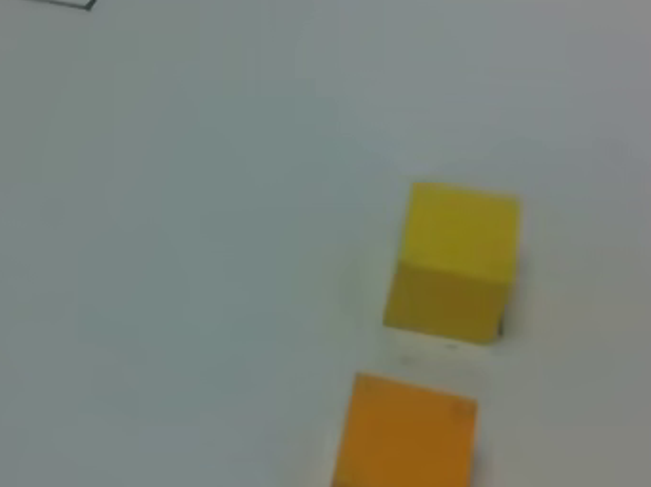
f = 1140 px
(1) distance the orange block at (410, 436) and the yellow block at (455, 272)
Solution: 7 cm.
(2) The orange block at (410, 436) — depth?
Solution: 36 cm.
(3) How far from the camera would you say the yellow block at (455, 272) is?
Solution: 40 cm.
